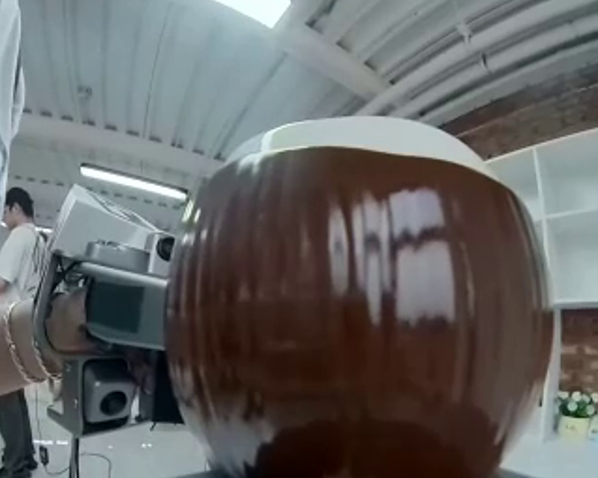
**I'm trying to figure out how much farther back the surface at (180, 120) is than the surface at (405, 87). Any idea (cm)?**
128.9 cm

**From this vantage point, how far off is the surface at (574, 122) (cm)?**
103.3 cm

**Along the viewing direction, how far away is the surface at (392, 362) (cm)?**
4.7 cm

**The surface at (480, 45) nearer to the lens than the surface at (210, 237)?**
No

